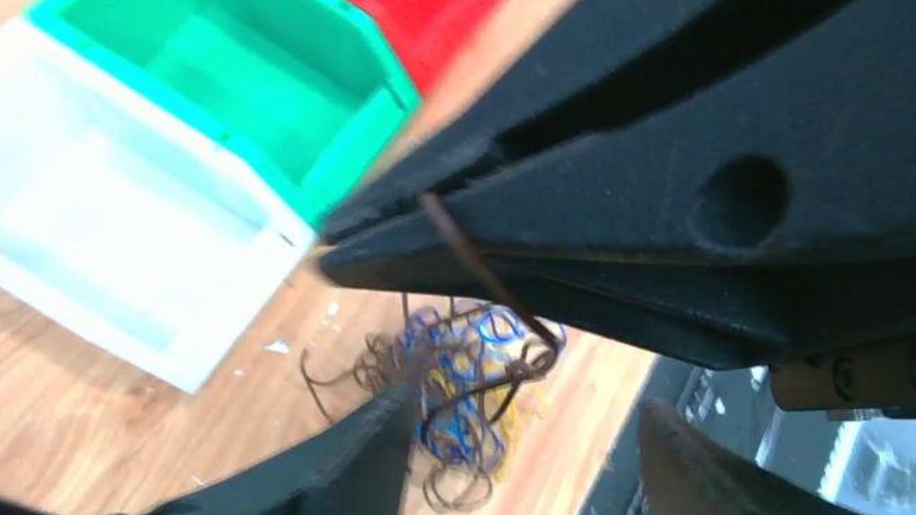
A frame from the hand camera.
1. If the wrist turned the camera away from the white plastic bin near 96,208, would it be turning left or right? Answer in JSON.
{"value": "right"}
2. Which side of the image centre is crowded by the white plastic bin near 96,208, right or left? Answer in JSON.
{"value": "left"}
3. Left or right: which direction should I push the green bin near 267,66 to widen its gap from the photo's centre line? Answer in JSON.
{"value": "left"}
